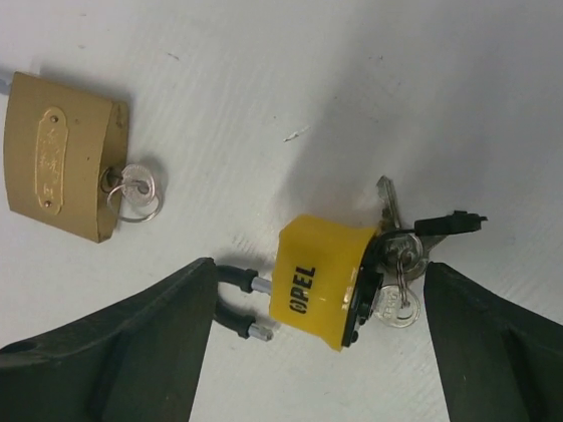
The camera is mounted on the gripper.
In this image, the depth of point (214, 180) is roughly 20 cm.
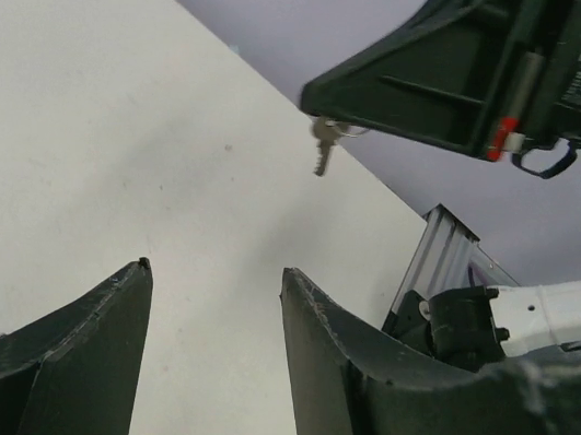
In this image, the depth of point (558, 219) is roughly 78 cm.
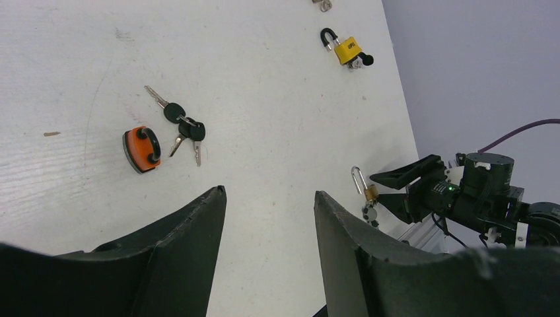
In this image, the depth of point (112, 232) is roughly 29 cm.
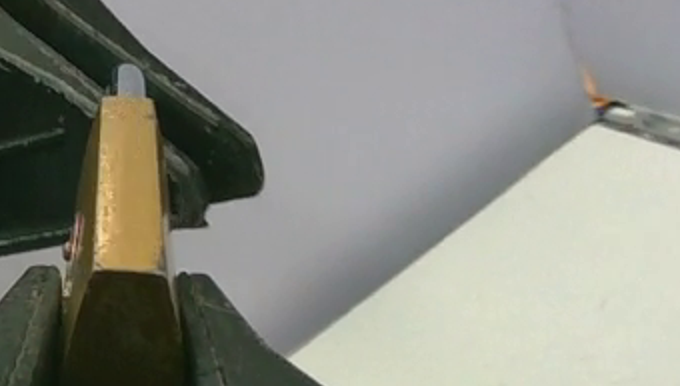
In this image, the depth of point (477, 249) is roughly 94 cm.
